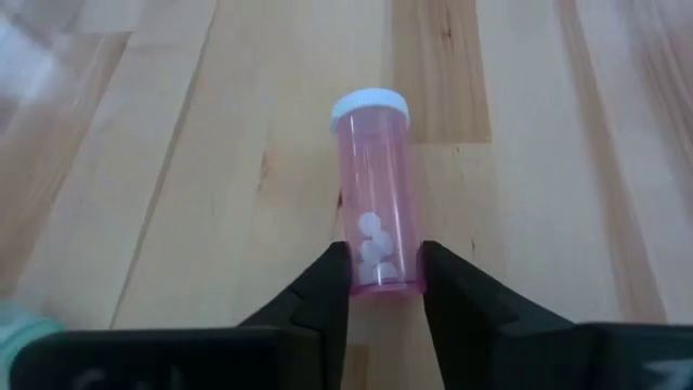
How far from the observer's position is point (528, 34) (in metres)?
0.154

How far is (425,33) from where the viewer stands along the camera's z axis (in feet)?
0.528

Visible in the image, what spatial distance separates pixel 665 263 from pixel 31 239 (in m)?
0.227

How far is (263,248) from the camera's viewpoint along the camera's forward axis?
0.126m

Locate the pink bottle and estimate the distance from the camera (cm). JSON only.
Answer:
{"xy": [377, 195], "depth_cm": 10.7}

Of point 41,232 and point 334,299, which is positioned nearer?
point 334,299

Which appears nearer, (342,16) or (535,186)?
(535,186)

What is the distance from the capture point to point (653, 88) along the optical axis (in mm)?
135

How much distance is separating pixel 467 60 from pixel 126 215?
0.155m

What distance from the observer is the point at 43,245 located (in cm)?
13.7

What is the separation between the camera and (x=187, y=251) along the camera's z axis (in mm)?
129

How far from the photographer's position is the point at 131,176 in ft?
0.479

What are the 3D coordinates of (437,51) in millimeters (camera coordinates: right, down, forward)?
(39, -65, 155)

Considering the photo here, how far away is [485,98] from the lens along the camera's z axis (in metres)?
0.142

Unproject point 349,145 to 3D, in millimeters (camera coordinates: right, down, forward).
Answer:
(0, -17, 114)

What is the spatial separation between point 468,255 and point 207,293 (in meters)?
0.090

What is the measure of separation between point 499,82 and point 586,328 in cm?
12.7
